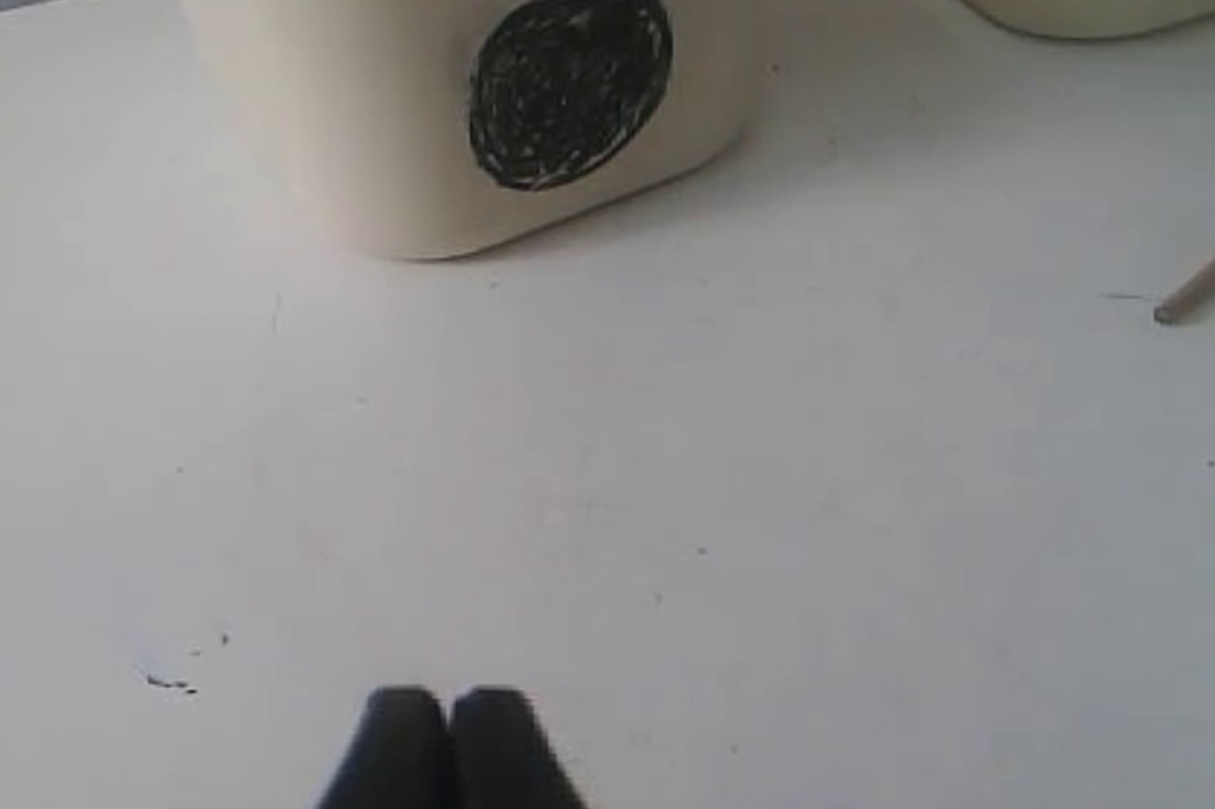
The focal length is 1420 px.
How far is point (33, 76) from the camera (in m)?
0.645
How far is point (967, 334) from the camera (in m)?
0.397
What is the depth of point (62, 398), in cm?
44.6
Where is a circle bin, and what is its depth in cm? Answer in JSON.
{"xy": [462, 68], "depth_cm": 41.4}
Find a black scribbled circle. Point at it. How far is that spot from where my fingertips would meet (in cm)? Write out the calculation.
Where the fingertips would meet: pixel (446, 791), depth ≈ 12.0 cm
Black scribbled circle: pixel (569, 76), depth ≈ 43.0 cm
Forward = object depth − fingertip depth = 43.0 − 12.0 = 31.0 cm
Right of the fingertips ≈ 4.1 cm
Down from the fingertips ≈ -13.3 cm
Distance = √(forward² + right² + down²) = √(31.0² + 4.1² + (-13.3)²) = 34.0 cm
